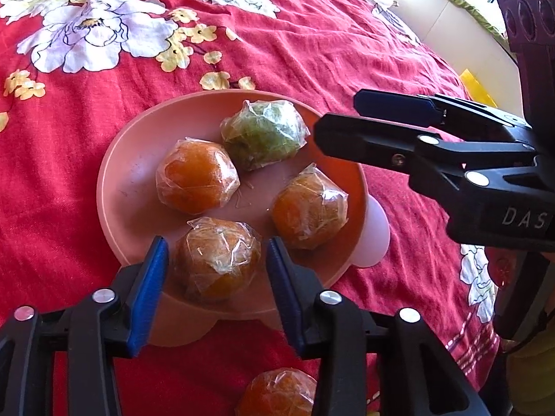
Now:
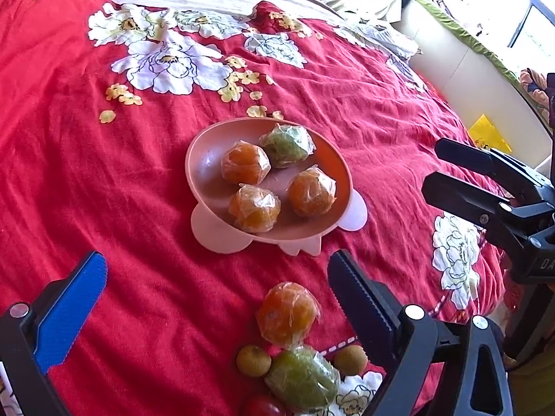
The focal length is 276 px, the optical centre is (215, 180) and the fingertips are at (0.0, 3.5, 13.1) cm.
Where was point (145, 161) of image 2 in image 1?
[40, 193]
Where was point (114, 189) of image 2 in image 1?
[4, 245]
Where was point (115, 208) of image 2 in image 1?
[9, 276]
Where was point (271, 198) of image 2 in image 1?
[244, 246]
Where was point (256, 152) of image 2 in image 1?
[212, 160]
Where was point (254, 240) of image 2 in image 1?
[219, 320]
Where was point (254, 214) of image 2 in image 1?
[214, 284]
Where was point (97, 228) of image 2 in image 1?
out of view
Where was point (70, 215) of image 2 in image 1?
out of view
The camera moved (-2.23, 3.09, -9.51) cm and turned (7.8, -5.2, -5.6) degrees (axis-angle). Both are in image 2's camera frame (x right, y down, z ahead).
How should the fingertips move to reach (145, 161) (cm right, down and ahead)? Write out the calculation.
Same point in image 1: (40, 193)
Lens distortion: too large to triangulate
Depth ~ 22.8 cm
Right of the camera ~ -6.0 cm
Down from the camera ~ -1.5 cm
From the fingertips = (right, down, depth) - fingertips = (-6.0, -1.5, 22.8) - (0.0, 3.5, 13.1) = (-6.0, -5.0, 9.7) cm
Is that point where the fingertips would close? no
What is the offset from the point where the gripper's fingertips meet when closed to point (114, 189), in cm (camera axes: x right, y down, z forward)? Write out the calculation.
Same point in image 1: (4, 245)
Lens distortion: too large to triangulate
Depth ~ 20.8 cm
Right of the camera ~ -8.0 cm
Down from the camera ~ 0.7 cm
From the fingertips = (right, down, depth) - fingertips = (-8.0, 0.7, 20.8) - (0.0, 3.5, 13.1) = (-8.0, -2.8, 7.7) cm
Is that point where the fingertips would close? no
